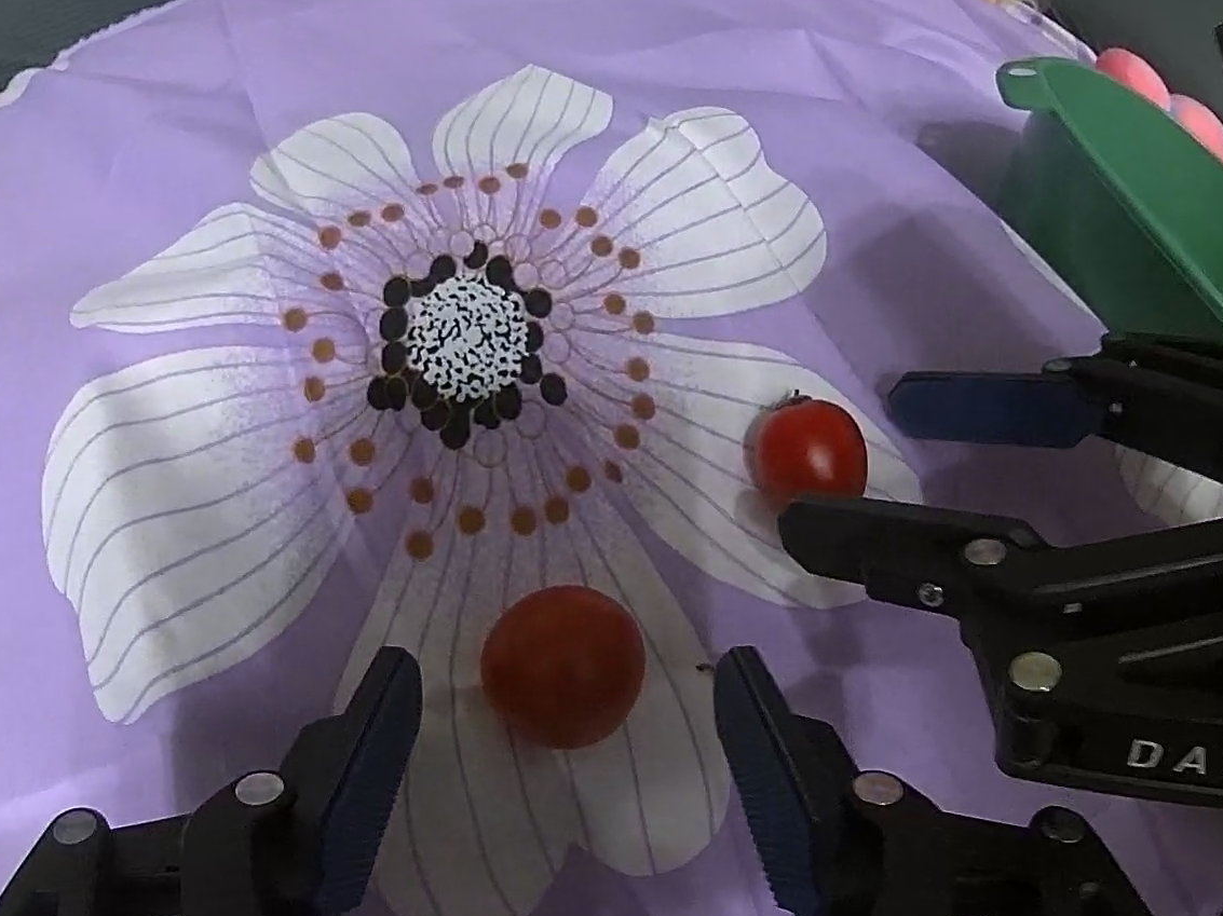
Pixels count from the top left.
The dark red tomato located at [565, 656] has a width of 3.0 centimetres.
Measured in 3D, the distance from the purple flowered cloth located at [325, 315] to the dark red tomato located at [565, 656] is 9.7 centimetres.
